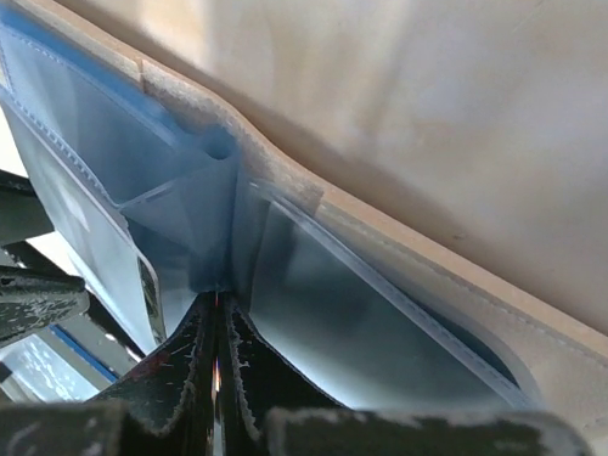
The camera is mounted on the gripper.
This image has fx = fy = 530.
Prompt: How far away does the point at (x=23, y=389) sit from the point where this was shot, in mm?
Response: Roughly 767 millimeters

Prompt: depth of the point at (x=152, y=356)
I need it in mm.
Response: Roughly 94 millimeters

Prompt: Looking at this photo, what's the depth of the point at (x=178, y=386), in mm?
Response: Roughly 80 millimeters

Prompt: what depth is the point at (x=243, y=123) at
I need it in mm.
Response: Roughly 94 millimeters

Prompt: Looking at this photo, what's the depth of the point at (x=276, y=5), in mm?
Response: Roughly 77 millimeters

